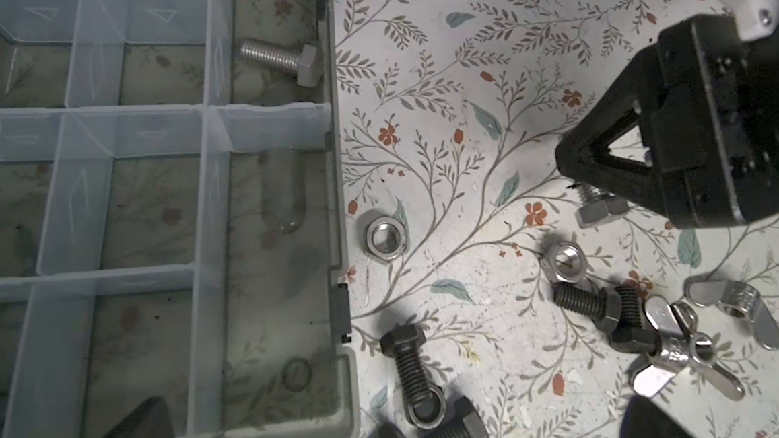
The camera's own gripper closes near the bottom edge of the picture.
Closer to the TCP: the silver screw located at (281,59) or the silver hex nut located at (385,237)?
Answer: The silver hex nut.
